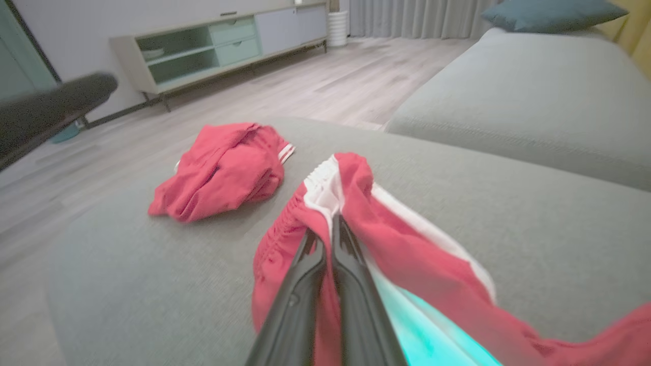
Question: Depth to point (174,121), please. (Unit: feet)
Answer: 5.5 feet.

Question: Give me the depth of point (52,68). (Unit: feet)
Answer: 4.7 feet.

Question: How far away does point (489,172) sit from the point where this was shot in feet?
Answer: 1.0 feet.

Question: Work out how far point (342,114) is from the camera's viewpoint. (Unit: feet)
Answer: 4.8 feet.

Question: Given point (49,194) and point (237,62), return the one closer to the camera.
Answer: Point (49,194).

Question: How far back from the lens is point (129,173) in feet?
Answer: 3.9 feet.

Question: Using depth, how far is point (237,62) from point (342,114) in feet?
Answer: 4.0 feet.

